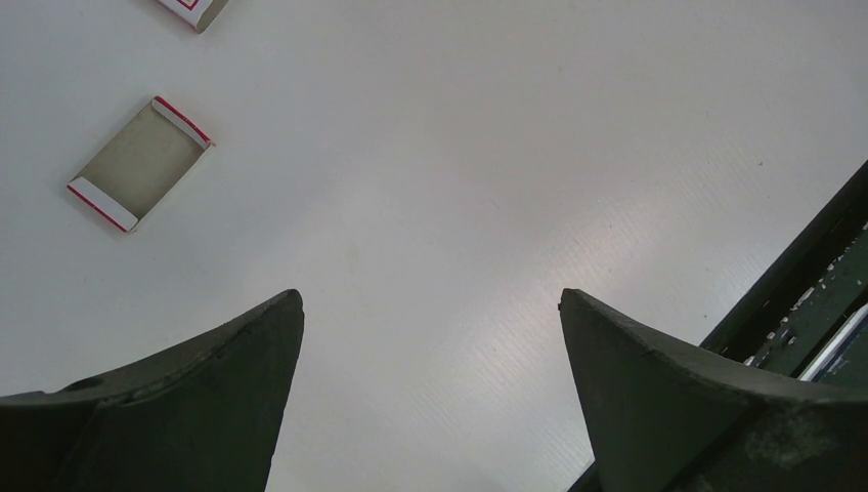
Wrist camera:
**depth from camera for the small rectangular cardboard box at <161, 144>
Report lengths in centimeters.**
Its depth is about 24.8 cm.

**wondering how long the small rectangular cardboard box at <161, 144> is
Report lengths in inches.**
It's about 2.7 in long.

